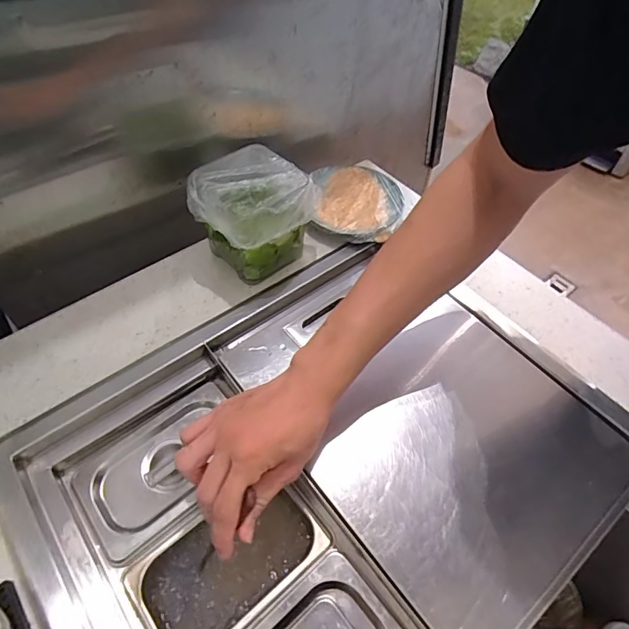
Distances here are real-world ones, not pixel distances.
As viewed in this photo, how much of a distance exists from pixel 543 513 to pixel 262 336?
1.060ft

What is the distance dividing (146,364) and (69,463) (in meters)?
0.119

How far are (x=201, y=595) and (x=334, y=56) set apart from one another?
64.8 centimetres

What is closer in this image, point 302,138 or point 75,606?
point 75,606

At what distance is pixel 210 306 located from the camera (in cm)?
53.3

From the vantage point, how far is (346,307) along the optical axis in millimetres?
409

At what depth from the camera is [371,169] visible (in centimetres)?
67.2

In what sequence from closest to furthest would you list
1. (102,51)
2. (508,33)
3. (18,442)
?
1. (18,442)
2. (102,51)
3. (508,33)

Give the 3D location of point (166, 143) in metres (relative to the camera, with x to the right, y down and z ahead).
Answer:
(-0.204, -0.235, 0.623)

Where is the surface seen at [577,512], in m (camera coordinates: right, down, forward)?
(0.236, 0.178, 0.407)

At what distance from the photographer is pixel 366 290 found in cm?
40.3

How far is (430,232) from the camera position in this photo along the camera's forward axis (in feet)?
1.301

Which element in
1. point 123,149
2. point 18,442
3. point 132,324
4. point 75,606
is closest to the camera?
point 75,606

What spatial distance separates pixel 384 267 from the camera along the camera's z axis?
40.6 cm

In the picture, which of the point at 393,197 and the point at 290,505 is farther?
the point at 393,197

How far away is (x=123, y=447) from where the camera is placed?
1.534 feet

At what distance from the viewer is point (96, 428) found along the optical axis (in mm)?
461

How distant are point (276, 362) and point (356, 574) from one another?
0.215 metres

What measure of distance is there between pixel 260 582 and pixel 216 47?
668 millimetres

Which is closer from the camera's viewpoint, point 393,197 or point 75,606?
point 75,606

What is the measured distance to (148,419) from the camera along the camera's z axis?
1.583 ft

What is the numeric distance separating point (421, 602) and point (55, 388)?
39.5cm

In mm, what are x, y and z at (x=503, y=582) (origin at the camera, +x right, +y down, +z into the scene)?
(155, 221, 373)
